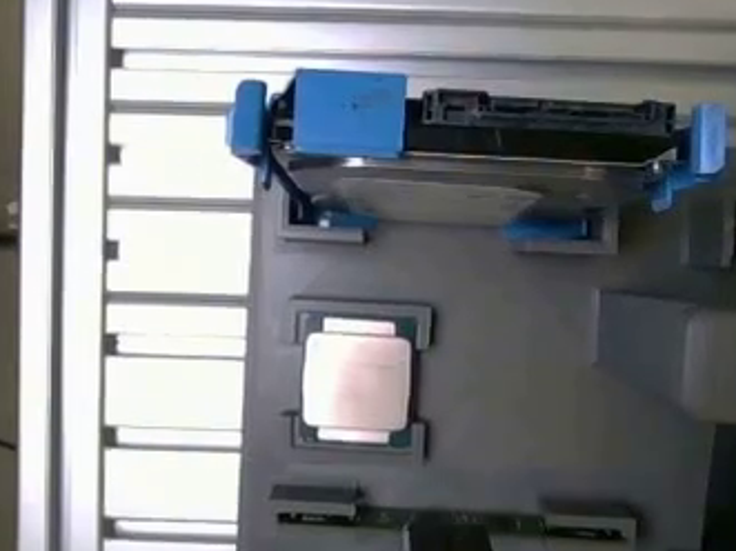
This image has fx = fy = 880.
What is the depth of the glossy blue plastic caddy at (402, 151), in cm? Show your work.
True span ≈ 11.3 cm
Opposite edges: (228, 139), (716, 175)
Span in pixels = √((716 - 228)² + (175 - 139)²) = 489 px
Depth = focal length × true span / span in pixels = 880 × 11.3 / 489 = 20.3 cm
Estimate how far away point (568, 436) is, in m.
0.36
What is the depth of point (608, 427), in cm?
35.9
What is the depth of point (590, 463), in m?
0.36
